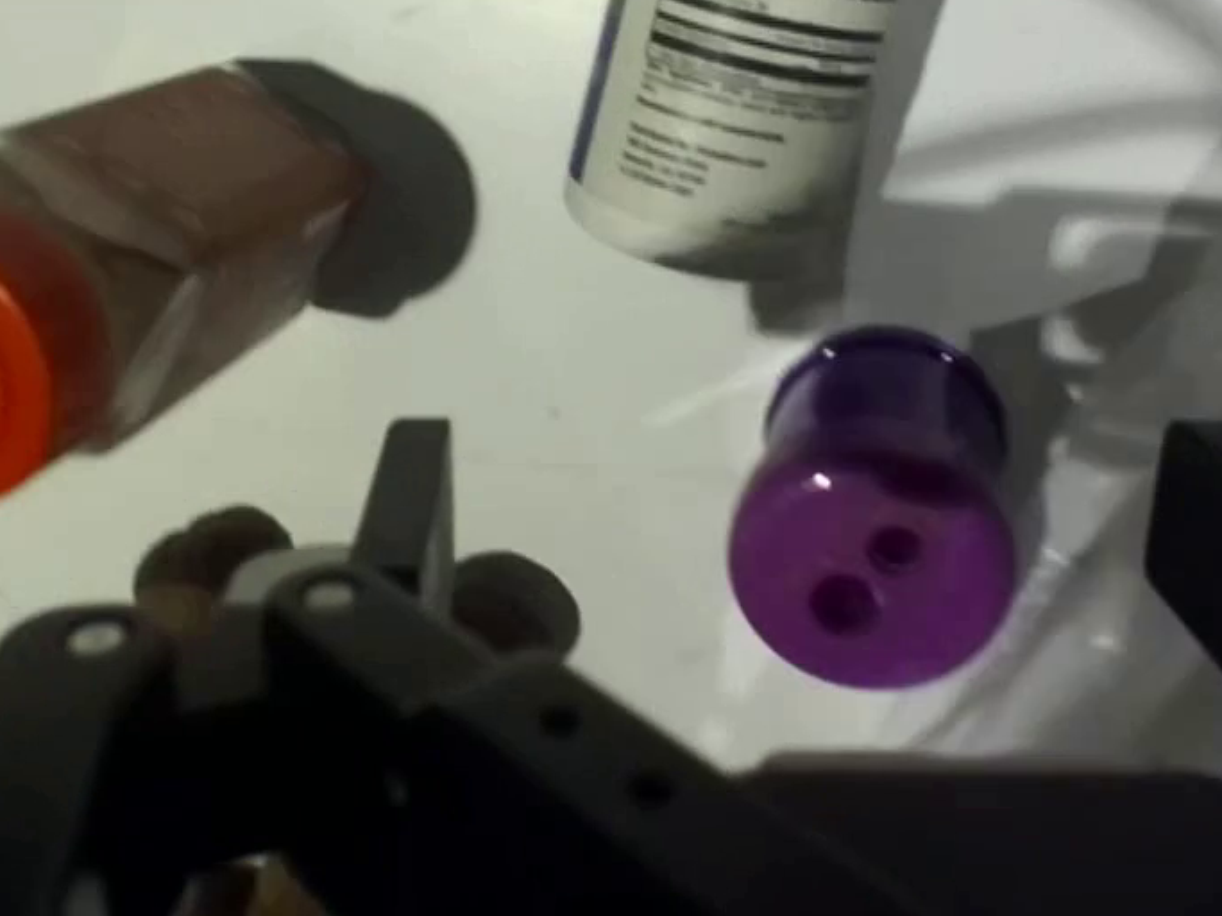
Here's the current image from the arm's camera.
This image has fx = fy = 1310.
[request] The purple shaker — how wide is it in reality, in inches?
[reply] 1.6 inches
